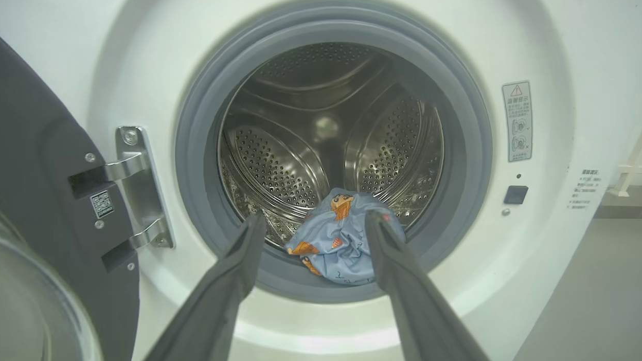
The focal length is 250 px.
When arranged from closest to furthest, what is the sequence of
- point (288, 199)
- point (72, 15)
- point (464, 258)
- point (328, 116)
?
point (72, 15)
point (464, 258)
point (328, 116)
point (288, 199)

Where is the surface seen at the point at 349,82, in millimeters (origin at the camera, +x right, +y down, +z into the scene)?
(63, -222, 563)

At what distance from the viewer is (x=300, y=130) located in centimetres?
61.1

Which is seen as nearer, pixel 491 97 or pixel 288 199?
pixel 491 97

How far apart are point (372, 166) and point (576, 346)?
0.68 metres

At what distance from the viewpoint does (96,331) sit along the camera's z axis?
0.22 meters

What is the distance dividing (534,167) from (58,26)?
48.4cm

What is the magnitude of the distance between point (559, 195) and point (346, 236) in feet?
0.84

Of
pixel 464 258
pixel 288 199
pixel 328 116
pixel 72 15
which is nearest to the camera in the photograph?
pixel 72 15

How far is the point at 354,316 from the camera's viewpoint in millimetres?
360

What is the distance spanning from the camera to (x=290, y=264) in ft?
1.21

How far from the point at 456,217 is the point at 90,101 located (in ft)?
1.31

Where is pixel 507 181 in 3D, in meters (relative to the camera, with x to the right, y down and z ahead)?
(0.210, 0.001, 0.280)

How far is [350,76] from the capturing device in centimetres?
55.9

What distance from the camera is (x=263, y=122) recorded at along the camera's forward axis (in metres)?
0.61

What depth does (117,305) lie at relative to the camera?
0.787 ft

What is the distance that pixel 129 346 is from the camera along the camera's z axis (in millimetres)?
265

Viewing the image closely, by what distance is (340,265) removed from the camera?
0.35 m

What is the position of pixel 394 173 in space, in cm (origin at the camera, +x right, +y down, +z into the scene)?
(19.5, -1.9, 67.5)

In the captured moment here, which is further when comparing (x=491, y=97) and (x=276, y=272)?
(x=276, y=272)

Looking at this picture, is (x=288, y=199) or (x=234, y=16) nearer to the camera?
(x=234, y=16)

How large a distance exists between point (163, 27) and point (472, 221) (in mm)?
381

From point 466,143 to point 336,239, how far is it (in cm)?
21.3
